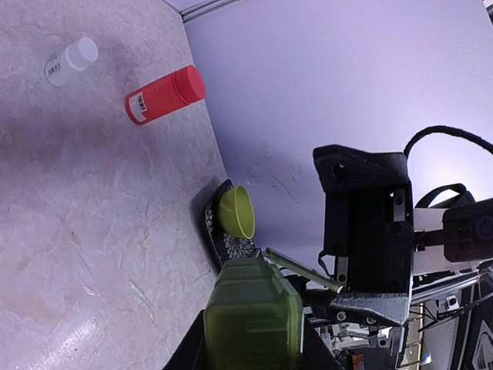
the red-orange bottle @ column 182, row 88 relative to gripper = 3.3 in left, then 2.2 in up, then 11.3 in forward
required end effector move to reach the small white bottle @ column 79, row 54 = 6.4 in left, then 4.3 in up, then 7.1 in forward
